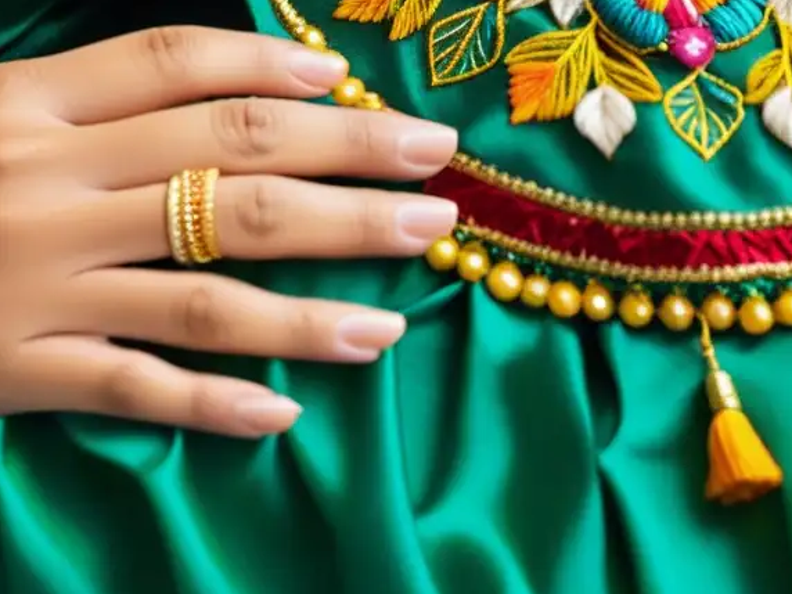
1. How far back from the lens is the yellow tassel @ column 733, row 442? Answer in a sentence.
The camera is separated from the yellow tassel @ column 733, row 442 by 40.9 centimetres.
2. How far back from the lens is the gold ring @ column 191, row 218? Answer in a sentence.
The camera is separated from the gold ring @ column 191, row 218 by 42.4 centimetres.
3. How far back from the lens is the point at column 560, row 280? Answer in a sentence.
The camera is separated from the point at column 560, row 280 by 43.6 centimetres.
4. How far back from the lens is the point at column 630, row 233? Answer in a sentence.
The camera is separated from the point at column 630, row 233 by 43.1 centimetres.
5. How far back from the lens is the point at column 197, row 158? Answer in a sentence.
The camera is separated from the point at column 197, row 158 by 43.0 centimetres.
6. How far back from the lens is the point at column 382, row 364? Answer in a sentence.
The camera is separated from the point at column 382, row 364 by 42.4 centimetres.
